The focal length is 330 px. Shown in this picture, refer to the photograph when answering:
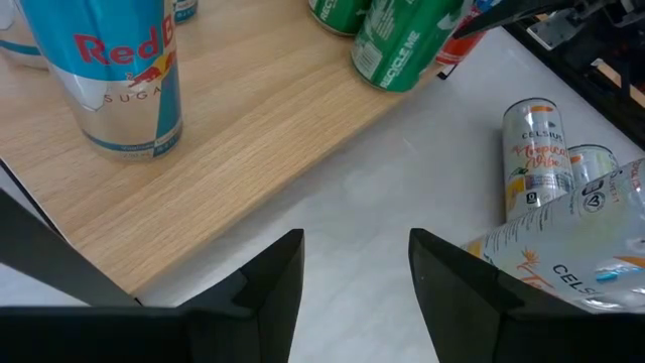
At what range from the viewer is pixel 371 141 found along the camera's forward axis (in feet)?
1.026

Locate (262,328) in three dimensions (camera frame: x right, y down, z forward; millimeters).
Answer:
(-12, 27, 62)

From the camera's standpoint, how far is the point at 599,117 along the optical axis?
19.04 inches

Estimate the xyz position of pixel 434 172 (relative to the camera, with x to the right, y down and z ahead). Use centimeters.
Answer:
(10.8, -1.2, 32.0)

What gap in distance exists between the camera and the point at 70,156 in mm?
172

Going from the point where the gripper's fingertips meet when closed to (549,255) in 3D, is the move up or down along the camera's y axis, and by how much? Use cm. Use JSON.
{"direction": "down", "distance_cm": 2.0}

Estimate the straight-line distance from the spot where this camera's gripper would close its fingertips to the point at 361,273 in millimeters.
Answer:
143

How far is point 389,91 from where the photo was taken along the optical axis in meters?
0.287

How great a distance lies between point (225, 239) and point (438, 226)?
182 millimetres

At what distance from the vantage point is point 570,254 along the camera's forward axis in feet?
0.560

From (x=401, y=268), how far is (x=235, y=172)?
5.83 inches

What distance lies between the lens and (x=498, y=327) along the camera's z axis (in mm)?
59

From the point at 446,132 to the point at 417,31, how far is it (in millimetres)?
156

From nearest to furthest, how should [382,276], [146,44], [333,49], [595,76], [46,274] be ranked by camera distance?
[46,274] → [146,44] → [382,276] → [333,49] → [595,76]

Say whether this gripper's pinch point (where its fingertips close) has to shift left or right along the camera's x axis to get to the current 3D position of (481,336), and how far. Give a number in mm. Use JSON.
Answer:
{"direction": "right", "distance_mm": 21}

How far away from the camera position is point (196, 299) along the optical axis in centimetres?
6.2

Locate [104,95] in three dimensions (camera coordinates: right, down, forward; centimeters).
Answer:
(-9.4, -3.8, 13.8)

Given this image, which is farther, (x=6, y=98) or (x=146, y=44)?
(x=6, y=98)

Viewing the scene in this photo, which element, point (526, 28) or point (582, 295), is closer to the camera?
point (582, 295)

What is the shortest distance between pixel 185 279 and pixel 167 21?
0.147m

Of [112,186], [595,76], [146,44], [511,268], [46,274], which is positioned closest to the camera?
[46,274]

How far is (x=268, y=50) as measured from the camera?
0.857ft

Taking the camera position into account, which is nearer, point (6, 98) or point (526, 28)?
point (6, 98)

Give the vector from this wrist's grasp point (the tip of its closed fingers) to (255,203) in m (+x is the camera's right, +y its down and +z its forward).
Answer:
(-0.052, -0.008, 0.086)

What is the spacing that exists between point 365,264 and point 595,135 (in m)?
0.428

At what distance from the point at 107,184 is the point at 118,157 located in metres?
0.015

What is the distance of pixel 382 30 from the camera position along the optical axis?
0.237m
